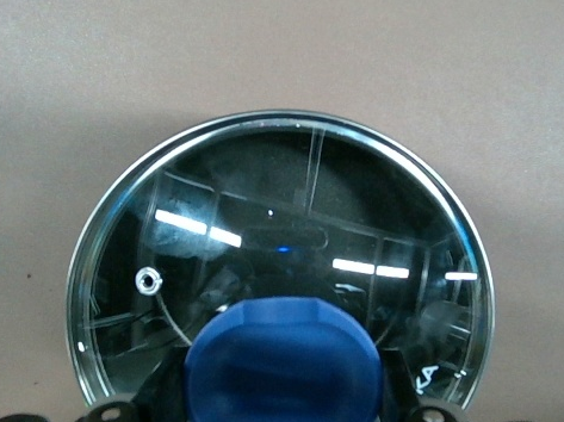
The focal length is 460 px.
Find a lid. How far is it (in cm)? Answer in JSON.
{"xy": [270, 204], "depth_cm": 21.0}
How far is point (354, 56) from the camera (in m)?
0.253
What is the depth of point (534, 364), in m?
0.288
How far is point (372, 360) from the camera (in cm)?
14.2
